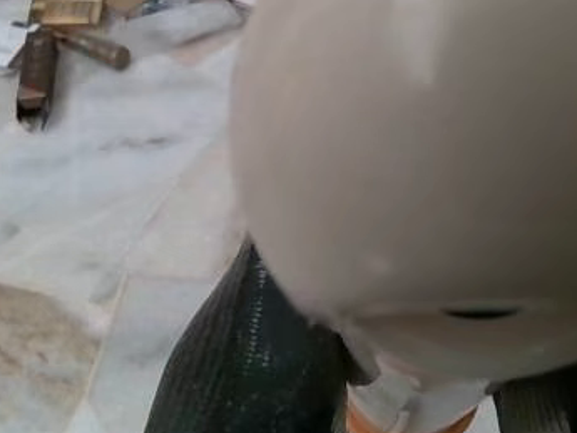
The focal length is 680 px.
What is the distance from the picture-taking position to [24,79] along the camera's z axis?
1.120 metres

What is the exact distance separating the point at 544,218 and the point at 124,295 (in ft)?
2.996

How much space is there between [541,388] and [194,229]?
93.2 cm

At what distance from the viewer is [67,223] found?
100.7 cm

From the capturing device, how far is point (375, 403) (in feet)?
0.361

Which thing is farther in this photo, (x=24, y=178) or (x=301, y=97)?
(x=24, y=178)

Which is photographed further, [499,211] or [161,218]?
[161,218]

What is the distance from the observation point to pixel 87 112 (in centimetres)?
113.4

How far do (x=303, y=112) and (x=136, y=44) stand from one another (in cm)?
122.3

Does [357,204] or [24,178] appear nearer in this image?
[357,204]

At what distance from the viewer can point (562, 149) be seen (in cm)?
5.8

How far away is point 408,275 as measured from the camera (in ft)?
0.206

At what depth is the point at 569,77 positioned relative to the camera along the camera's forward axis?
0.058 meters

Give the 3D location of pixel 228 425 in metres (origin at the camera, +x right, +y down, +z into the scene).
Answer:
(-0.005, 0.017, 0.059)

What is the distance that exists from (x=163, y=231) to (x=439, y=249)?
0.950m

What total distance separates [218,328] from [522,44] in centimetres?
3.8

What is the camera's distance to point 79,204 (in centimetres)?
102.4

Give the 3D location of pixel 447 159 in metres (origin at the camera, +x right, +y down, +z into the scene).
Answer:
(0.014, -0.005, 0.060)

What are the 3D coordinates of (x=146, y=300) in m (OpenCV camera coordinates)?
(-0.182, 0.107, 0.930)

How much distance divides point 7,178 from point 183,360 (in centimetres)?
107.1

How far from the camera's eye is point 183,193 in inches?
40.53
